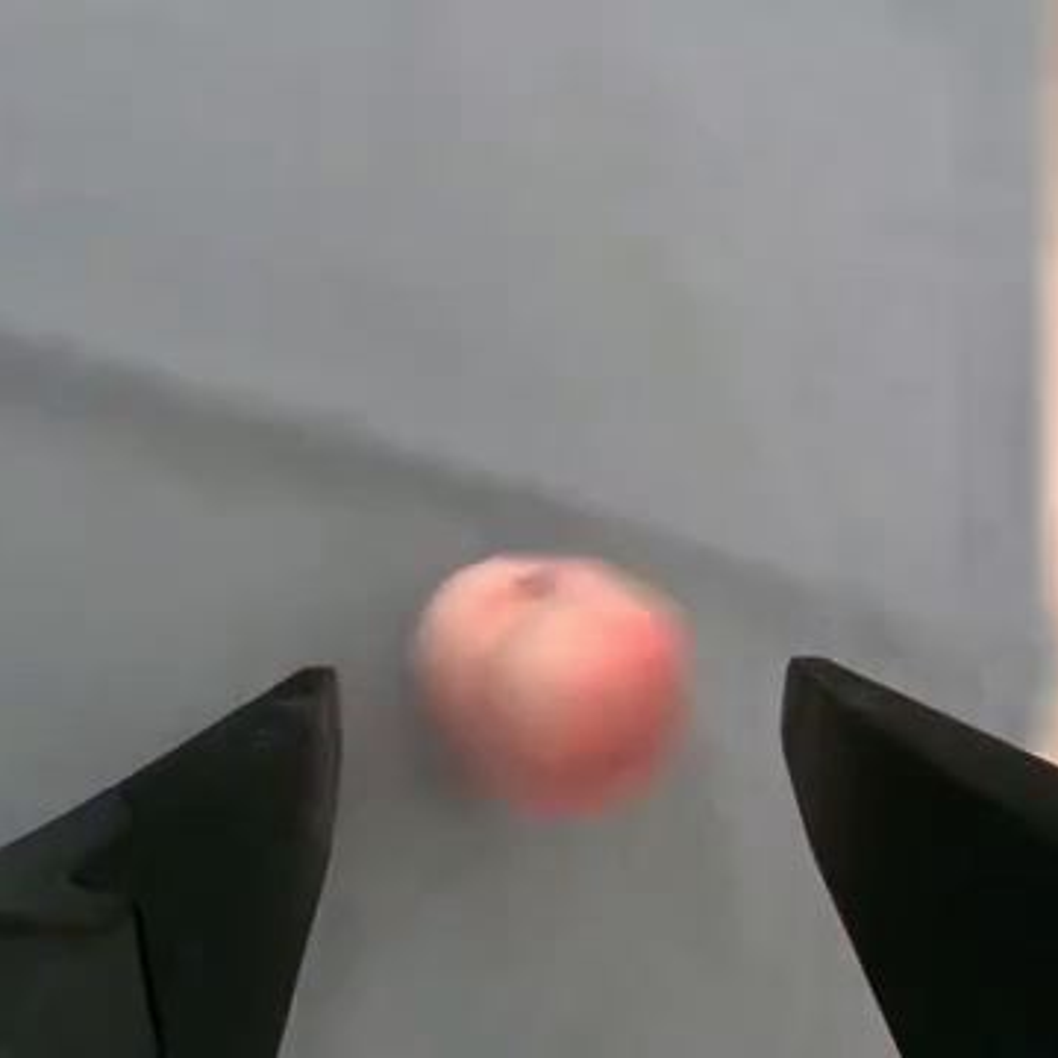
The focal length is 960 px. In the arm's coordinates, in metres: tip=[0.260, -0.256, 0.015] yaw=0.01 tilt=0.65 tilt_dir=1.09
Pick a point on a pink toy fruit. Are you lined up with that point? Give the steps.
Pink toy fruit: pixel (548, 683)
Where the gripper would land, going straight down: (556, 704)
Error right in the picture ≈ -0.001 m
Error up in the picture ≈ 0.003 m
Picture right, in the arm's axes = (cos(yaw), sin(yaw)) = (cos(0.01), sin(0.01)) = (1.000, 0.010)
Picture up, in the arm's axes = (-sin(yaw), cos(yaw)) = (-0.010, 1.000)
Move = error right × picture right + error up × picture up = -0.001 × (1.000, 0.010) + 0.003 × (-0.010, 1.000) = (-0.001, 0.003) m
New position = tip + move = (0.260, -0.256) + (-0.001, 0.003) = (0.259, -0.253) m
Length of the move = √((-0.001)² + 0.003²) = 0.003 m
Lined up (within 0.02 m)? 0.003 < 0.02, so yes
